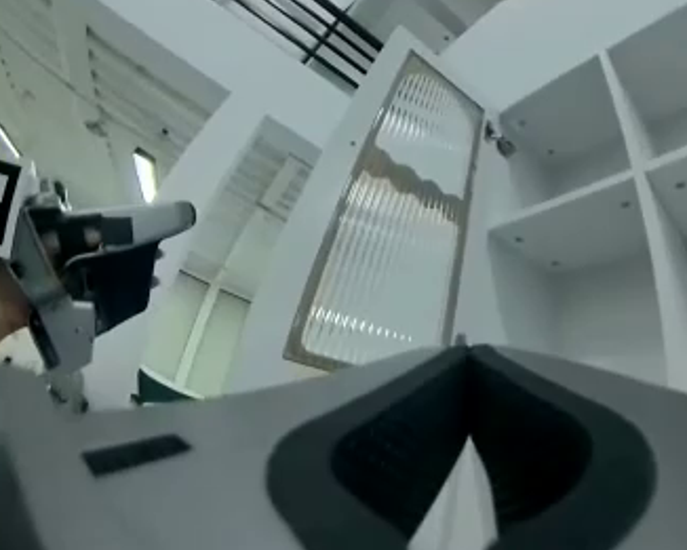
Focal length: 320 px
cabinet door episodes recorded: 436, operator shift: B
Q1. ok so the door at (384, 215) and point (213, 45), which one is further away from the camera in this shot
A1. point (213, 45)

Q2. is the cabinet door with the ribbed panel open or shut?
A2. Open

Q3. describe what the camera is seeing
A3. A tilted wrist view of a white cabinet with a ribbed-glass door and empty cubbies, with dark gripper jaws in front and another gripper-like device at left.

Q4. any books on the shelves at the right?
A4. No, none there

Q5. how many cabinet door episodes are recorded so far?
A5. 436 episodes have been recorded.

